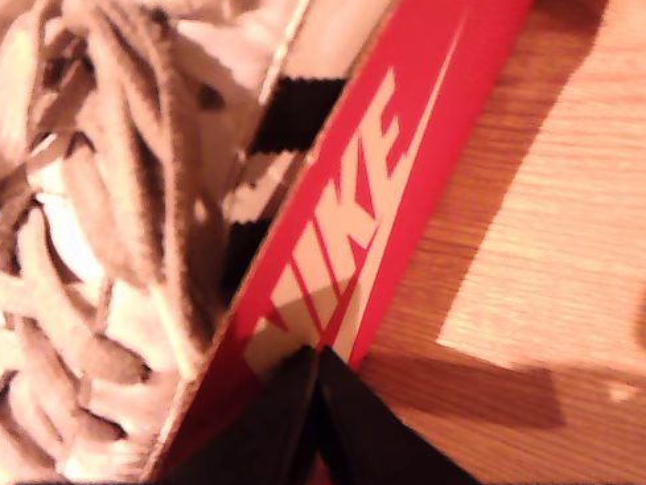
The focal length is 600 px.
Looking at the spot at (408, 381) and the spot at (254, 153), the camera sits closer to the spot at (254, 153).
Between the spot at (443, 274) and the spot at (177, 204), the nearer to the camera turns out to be the spot at (177, 204).
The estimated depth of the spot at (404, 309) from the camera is 18 cm.
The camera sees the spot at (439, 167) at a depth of 16 cm.
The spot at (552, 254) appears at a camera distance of 17 cm.
